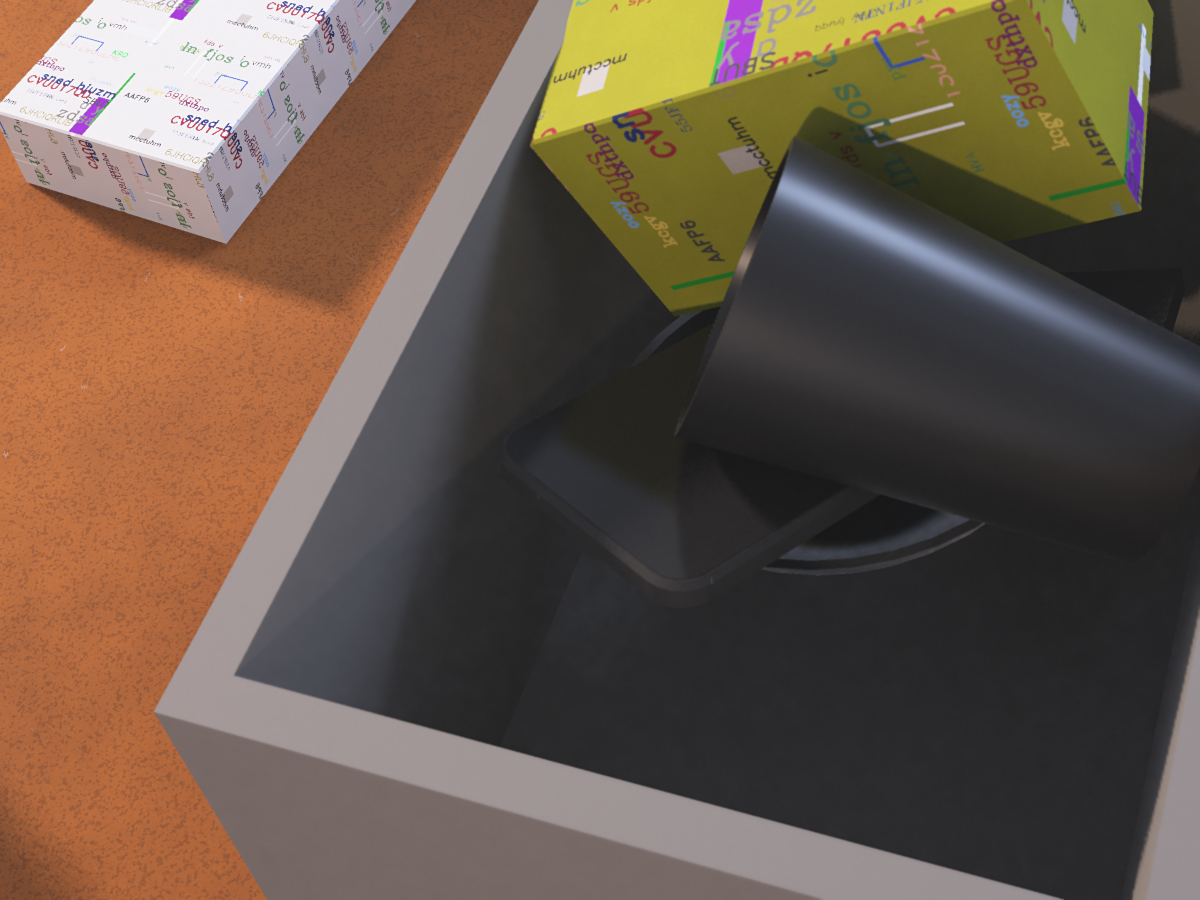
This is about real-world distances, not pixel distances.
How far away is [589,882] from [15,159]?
17.72 inches

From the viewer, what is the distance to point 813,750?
0.54 m

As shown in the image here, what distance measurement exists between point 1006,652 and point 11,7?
19.50 inches

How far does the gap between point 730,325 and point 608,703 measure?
0.635ft

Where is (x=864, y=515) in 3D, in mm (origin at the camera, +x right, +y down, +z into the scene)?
(66, 16, 474)

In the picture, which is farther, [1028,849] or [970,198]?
[1028,849]

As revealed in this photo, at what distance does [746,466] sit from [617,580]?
15.0 centimetres

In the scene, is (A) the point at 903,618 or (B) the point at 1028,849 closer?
(B) the point at 1028,849

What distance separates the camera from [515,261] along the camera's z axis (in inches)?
18.74

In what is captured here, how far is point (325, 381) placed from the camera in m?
0.64

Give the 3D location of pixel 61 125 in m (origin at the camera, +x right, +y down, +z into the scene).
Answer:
(-0.193, -0.117, 0.679)

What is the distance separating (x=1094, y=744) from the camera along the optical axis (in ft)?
1.73

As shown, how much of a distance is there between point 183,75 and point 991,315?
392mm

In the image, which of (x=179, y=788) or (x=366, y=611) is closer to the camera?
(x=366, y=611)

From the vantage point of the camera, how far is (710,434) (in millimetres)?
408

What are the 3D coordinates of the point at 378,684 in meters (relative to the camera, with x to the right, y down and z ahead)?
(-0.052, 0.055, 0.447)

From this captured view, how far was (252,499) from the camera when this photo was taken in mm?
615

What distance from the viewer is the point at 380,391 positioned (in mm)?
413

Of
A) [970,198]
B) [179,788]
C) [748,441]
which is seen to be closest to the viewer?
[748,441]

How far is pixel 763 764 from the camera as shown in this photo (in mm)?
534

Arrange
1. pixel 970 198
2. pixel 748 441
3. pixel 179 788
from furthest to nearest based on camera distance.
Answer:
pixel 179 788 > pixel 970 198 > pixel 748 441

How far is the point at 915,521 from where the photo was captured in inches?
18.48

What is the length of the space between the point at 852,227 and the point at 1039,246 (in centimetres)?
22.5
